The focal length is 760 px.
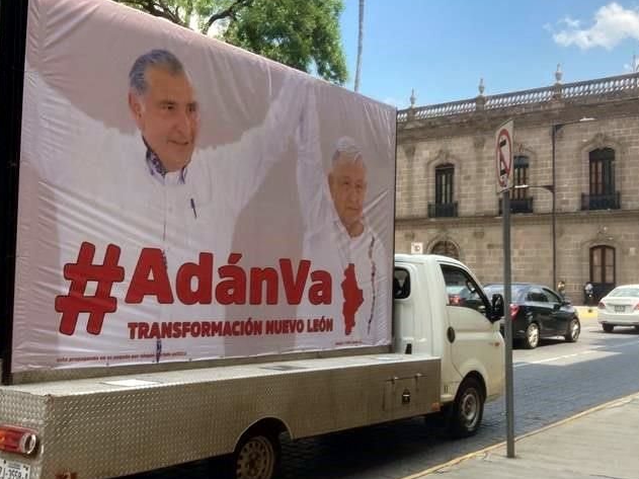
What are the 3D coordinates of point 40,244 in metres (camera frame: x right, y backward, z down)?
(-1.59, -4.43, 0.03)

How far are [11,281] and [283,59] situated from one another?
1558 centimetres

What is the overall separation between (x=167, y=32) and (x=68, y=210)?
138cm

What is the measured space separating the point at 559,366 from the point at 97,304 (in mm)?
11524

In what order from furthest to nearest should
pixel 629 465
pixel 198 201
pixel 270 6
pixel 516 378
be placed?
pixel 270 6, pixel 516 378, pixel 629 465, pixel 198 201

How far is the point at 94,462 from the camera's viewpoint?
4.27 metres

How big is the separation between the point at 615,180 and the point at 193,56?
3856cm

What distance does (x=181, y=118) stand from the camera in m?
5.15

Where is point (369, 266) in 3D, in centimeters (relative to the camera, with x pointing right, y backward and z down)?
(45, -684, 25)

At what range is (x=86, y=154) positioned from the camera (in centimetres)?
465

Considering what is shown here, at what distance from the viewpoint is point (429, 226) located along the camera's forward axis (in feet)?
153

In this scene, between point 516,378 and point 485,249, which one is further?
point 485,249

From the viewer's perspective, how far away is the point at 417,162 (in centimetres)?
4689

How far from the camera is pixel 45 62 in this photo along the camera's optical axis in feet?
14.8

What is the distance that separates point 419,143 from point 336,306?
41.3 meters

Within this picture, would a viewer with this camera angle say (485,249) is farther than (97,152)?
Yes

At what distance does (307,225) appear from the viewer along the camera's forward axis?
6.13m

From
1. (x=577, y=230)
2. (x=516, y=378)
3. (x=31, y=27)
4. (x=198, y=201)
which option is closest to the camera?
(x=31, y=27)

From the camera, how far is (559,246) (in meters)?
41.4

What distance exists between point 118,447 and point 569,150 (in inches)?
1589

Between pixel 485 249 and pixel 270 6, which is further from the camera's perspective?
pixel 485 249

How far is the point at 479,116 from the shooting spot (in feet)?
144

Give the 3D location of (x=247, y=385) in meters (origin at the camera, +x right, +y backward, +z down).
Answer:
(-0.48, -5.11, 0.98)
